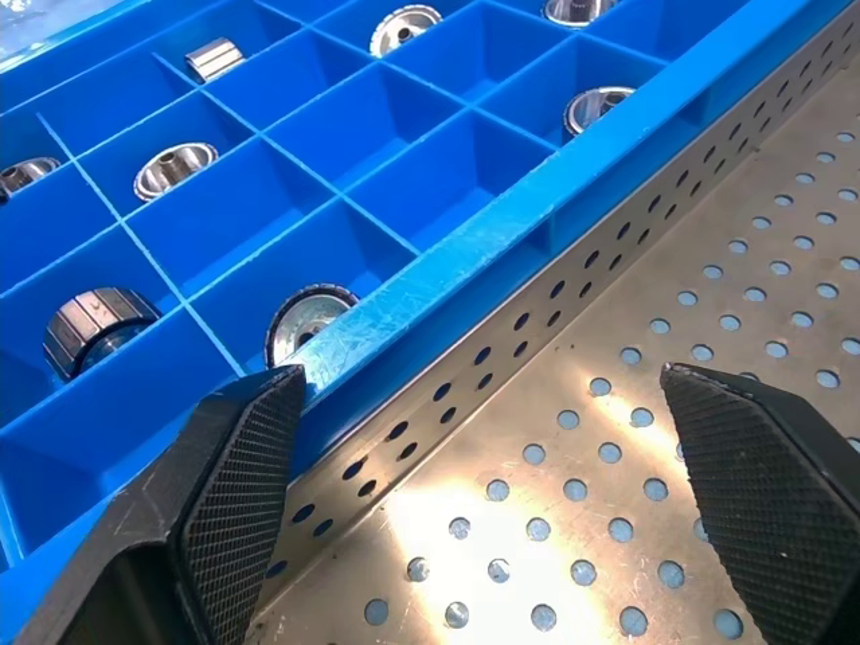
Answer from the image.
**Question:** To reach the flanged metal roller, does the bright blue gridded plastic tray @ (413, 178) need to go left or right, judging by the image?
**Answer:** left

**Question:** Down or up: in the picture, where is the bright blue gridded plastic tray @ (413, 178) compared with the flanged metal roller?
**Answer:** up

